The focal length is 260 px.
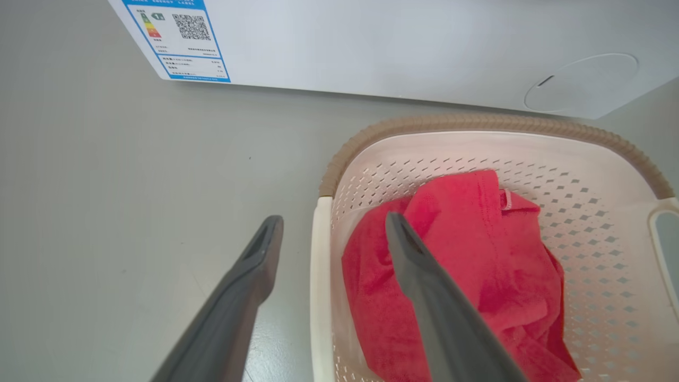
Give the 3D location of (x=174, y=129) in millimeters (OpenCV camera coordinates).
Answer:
(-218, -95, 343)

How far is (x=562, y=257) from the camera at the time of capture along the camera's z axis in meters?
0.270

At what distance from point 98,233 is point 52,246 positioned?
5.5cm

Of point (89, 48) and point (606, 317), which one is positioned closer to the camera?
point (606, 317)

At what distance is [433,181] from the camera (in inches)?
10.18

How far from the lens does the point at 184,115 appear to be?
0.349 metres

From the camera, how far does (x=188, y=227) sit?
312 millimetres

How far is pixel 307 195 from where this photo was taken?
33.3cm

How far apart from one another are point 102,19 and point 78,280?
0.385 metres

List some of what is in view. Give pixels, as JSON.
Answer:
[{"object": "white washing machine", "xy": [371, 47]}]

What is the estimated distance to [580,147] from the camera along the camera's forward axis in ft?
0.775

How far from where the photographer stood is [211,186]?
1.074ft

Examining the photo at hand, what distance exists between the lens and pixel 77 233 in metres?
0.297

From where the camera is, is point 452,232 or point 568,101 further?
point 568,101

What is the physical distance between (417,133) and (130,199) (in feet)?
1.114

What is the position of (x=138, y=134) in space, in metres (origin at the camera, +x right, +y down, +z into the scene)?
(-0.262, -0.087, 0.336)

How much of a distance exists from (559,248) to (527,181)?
81mm
